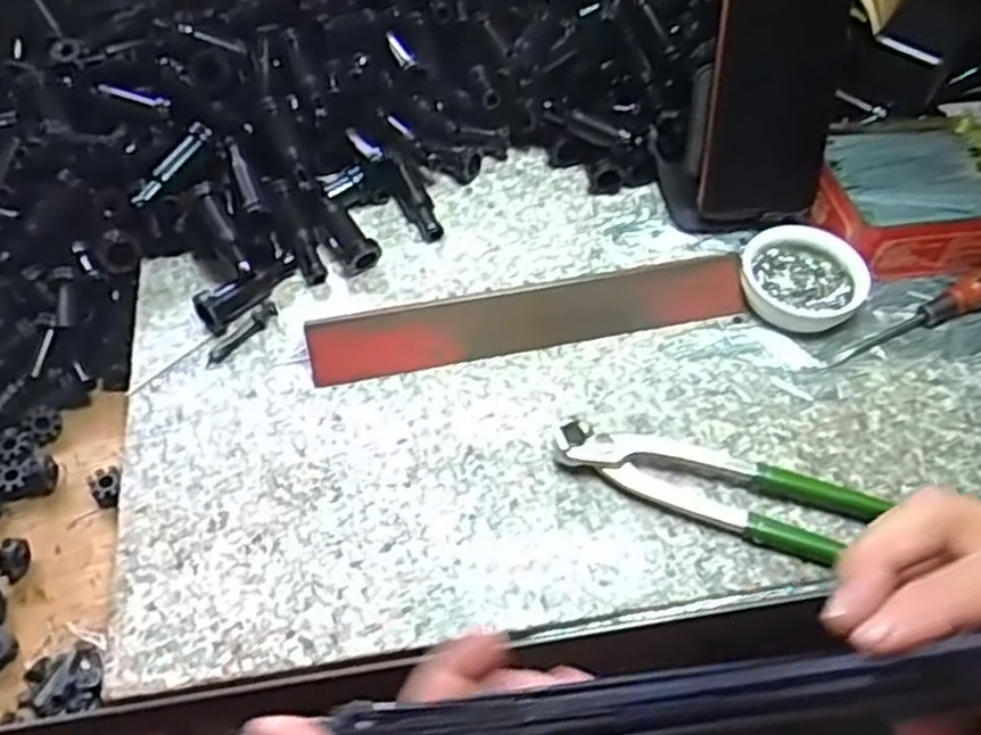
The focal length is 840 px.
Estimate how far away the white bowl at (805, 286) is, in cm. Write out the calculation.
Edges: (740, 279), (872, 279)
True size ≈ 8.0 cm
Apparent size = 872 - 740 = 132 px
Distance = focal length · true size / apparent size = 840 · 8.0 / 132 = 50.9 cm
